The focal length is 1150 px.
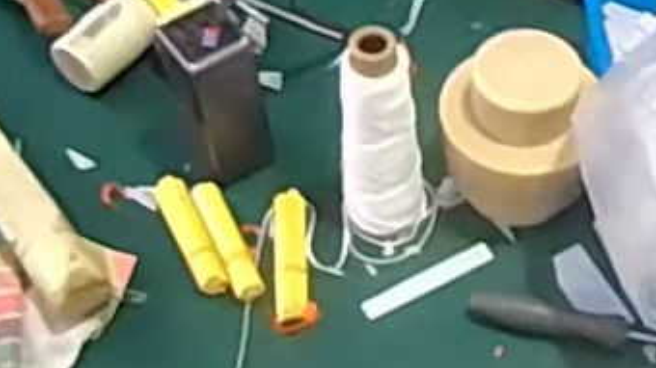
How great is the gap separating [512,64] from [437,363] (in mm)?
205

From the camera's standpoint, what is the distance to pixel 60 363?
2.520ft

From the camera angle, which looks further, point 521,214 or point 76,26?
point 76,26

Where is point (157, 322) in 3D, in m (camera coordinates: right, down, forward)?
(-0.111, 0.092, 0.783)

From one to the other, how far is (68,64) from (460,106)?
0.315 meters

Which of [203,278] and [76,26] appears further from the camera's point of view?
[76,26]

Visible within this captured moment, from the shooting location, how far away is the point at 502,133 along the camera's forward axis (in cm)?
74.1

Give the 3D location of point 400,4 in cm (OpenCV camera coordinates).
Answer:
(5.9, -14.5, 93.3)

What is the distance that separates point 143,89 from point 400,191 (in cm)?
24.3

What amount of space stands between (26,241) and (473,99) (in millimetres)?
304

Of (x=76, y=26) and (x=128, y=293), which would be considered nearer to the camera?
(x=128, y=293)

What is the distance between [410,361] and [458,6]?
0.318 m

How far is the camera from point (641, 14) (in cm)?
84.4

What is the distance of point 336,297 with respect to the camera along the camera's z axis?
0.786 metres

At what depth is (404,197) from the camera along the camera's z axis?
785 millimetres

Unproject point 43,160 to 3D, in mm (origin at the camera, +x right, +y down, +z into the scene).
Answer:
(-202, -17, 863)

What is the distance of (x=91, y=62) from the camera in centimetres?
88.7

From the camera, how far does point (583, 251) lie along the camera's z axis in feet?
2.583

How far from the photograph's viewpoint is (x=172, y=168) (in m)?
0.865

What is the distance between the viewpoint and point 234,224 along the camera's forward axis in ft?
2.679

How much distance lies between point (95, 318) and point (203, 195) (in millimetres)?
114
